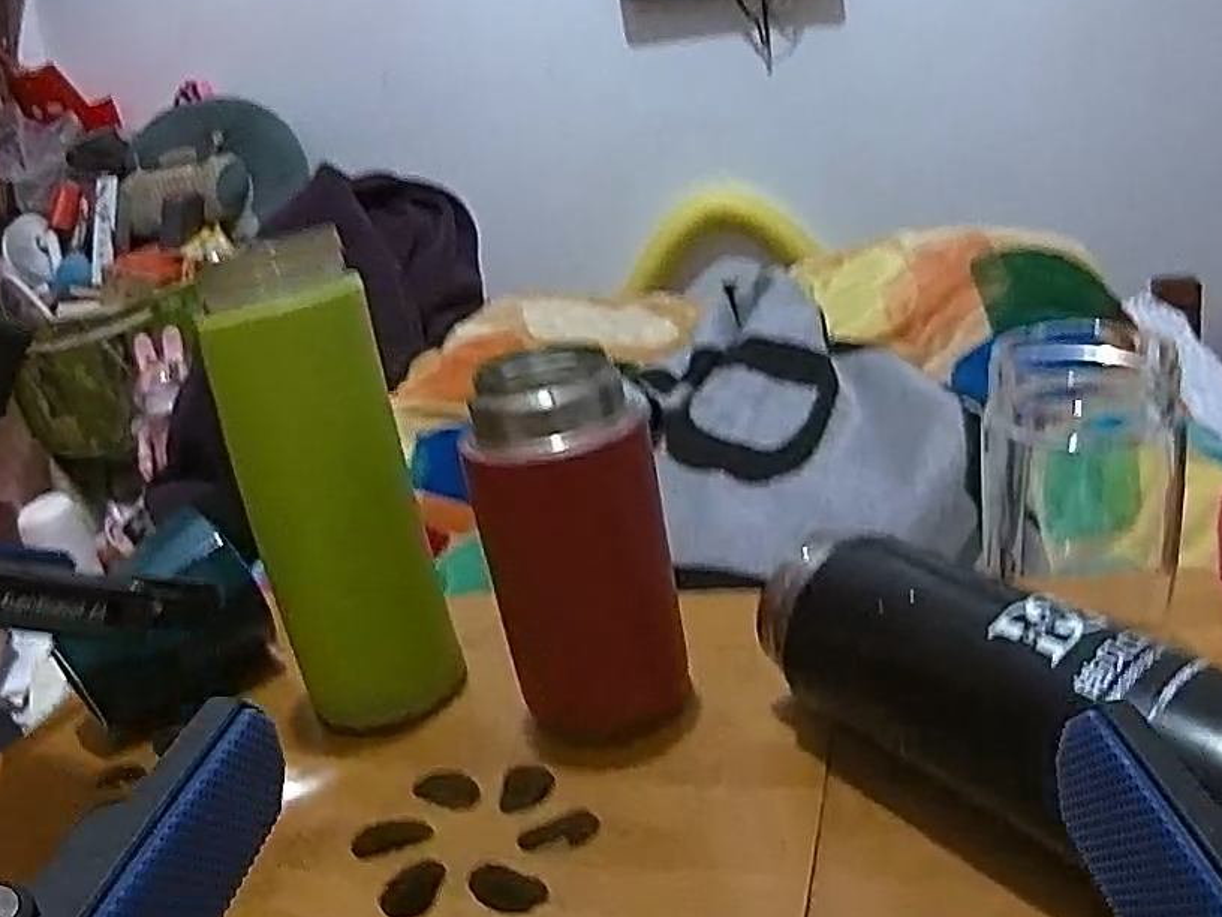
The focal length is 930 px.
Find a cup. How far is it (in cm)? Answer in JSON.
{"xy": [1086, 400], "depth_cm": 25.5}
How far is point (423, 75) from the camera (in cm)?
179.2
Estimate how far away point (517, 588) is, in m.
0.295
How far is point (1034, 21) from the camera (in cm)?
151.8
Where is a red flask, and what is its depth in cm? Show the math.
Pixel: (562, 475)
Opposite edges: (487, 559), (664, 529)
Apparent size = sqrt((664 - 487)**2 + (559 - 529)**2) = 180 px
True size ~ 5.8 cm
Distance = focal length * true size / apparent size = 930 * 5.8 / 180 = 30.0 cm
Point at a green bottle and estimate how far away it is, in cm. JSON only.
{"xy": [288, 340], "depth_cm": 28.7}
